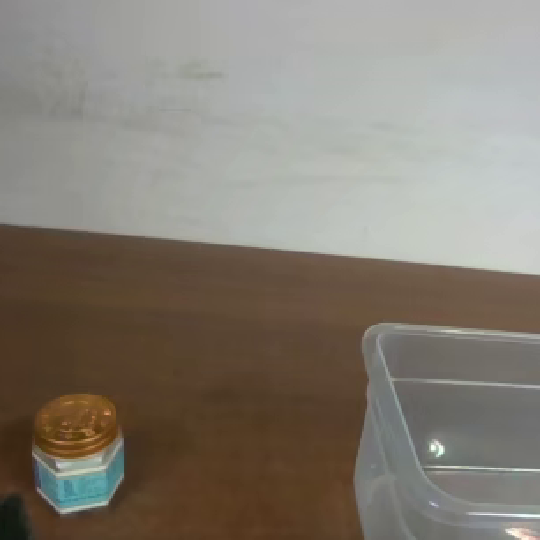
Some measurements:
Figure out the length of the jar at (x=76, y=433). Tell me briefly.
Best guess, 5.9 cm.

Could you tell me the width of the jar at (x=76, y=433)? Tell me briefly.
About 4.2 cm across.

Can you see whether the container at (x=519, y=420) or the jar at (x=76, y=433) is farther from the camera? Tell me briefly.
I think the container.

